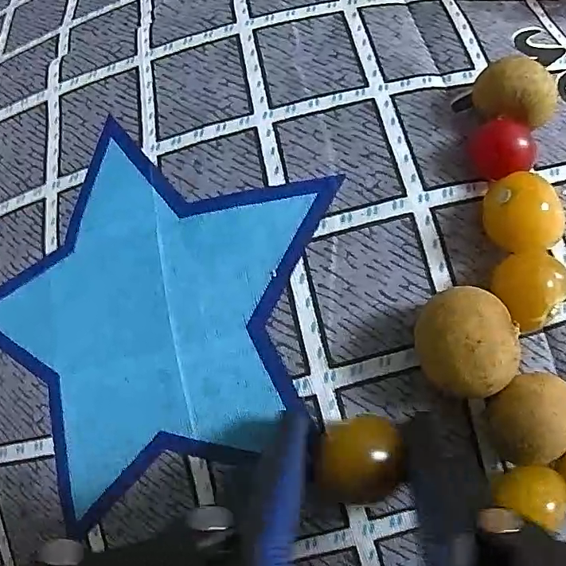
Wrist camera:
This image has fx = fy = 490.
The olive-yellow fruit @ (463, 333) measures 2.5 cm across.
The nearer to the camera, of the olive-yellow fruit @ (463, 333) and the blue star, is the olive-yellow fruit.
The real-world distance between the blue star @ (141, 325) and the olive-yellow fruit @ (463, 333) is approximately 8.9 cm.
